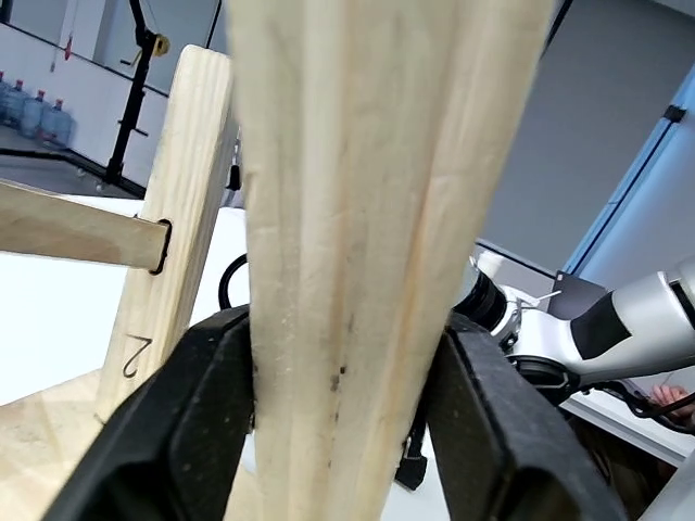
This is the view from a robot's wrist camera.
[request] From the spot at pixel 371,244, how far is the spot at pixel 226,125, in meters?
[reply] 0.153 meters.
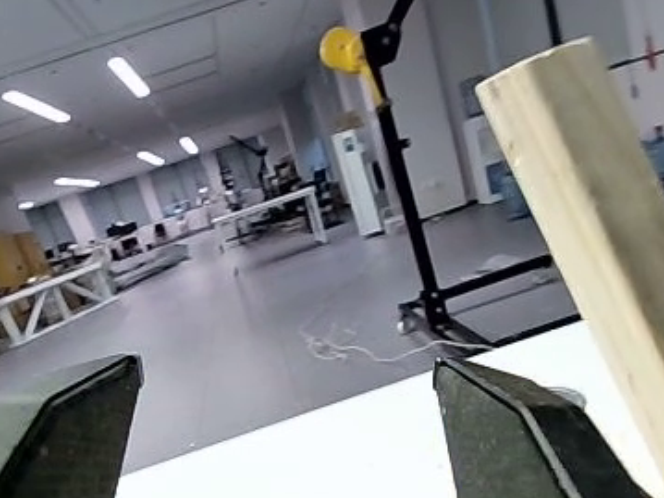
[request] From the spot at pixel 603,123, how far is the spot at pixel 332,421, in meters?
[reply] 0.412 meters.
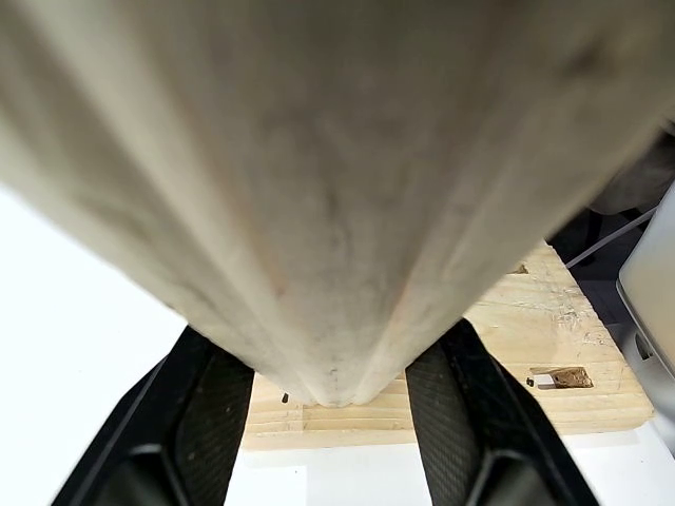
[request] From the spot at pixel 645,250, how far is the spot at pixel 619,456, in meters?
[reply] 0.137 meters.
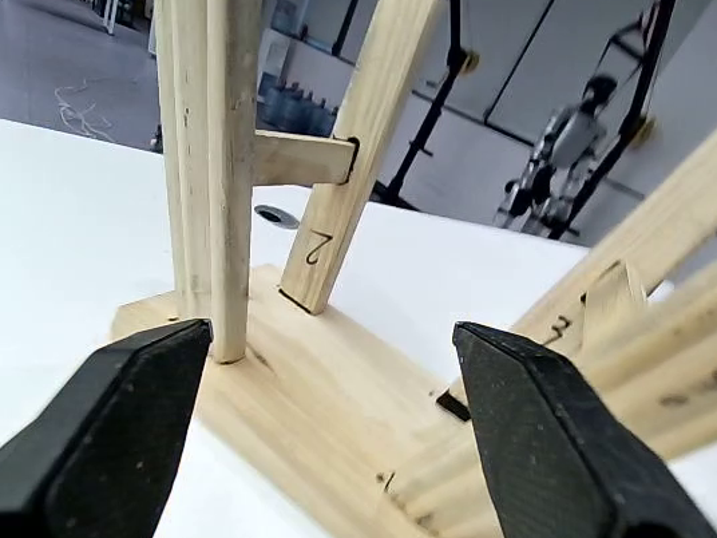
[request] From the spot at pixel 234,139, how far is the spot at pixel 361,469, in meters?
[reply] 0.171 meters.
